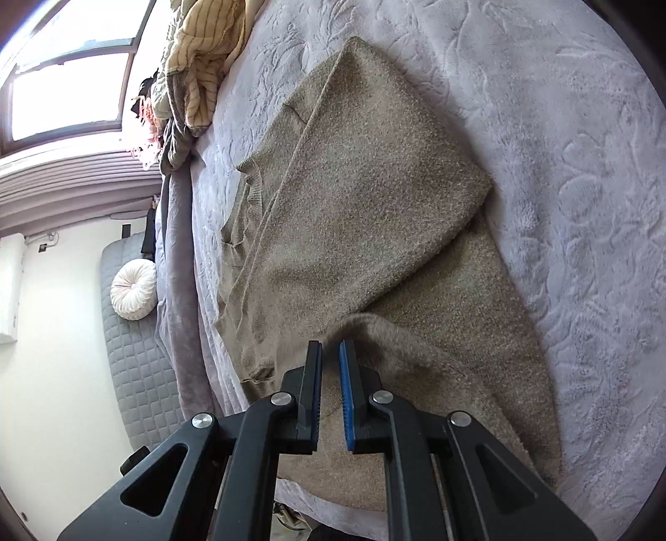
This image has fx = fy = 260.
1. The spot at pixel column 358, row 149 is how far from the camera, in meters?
0.143 m
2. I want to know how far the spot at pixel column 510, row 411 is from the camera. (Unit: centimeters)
8.9 cm
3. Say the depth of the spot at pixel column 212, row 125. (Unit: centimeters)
39.1 cm
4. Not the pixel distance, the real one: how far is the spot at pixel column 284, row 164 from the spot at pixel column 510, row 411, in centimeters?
25.4 cm
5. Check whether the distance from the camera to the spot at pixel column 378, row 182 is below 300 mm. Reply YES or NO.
YES
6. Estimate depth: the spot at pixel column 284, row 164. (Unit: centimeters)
22.1 cm
